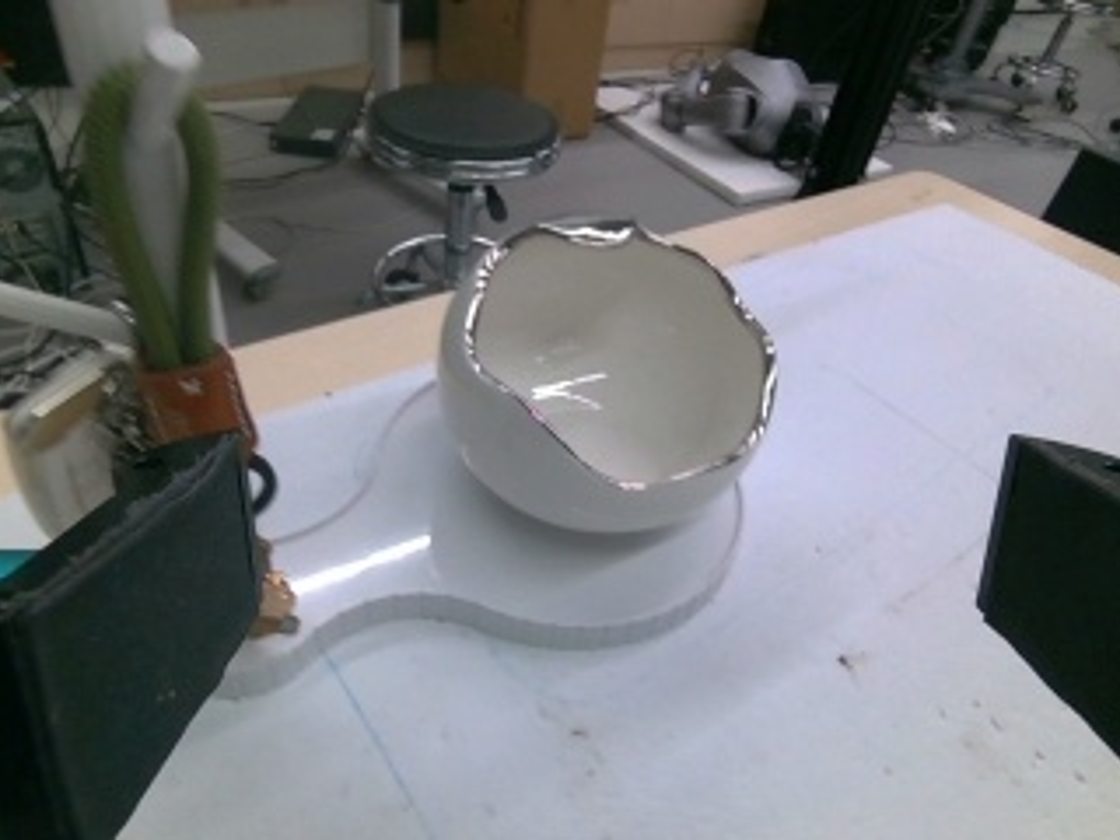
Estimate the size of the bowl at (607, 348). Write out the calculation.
True size ~ 13.3 cm
Edge pixels: (439, 378), (775, 378)
Apparent size = 775 - 439 = 336 px
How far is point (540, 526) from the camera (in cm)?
32.0
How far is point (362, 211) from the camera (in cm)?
189.3
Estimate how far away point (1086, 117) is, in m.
3.322
